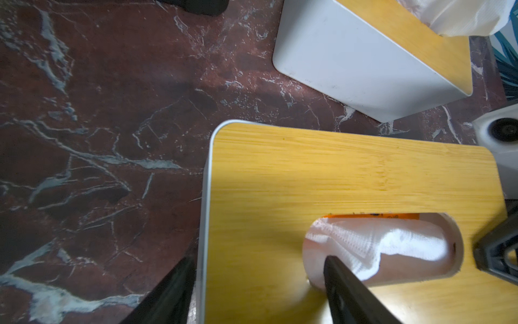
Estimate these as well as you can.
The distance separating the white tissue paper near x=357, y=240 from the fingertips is 2 inches.
